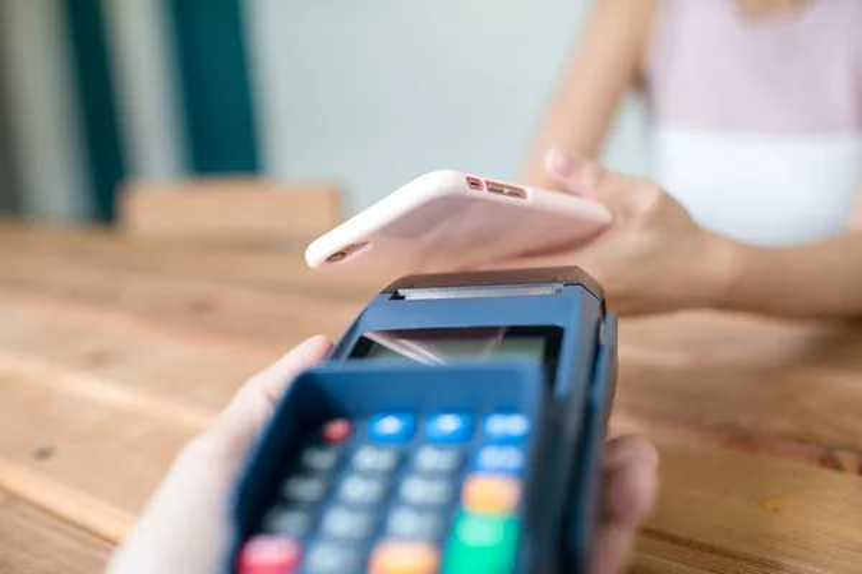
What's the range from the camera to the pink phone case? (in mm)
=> 517 mm.
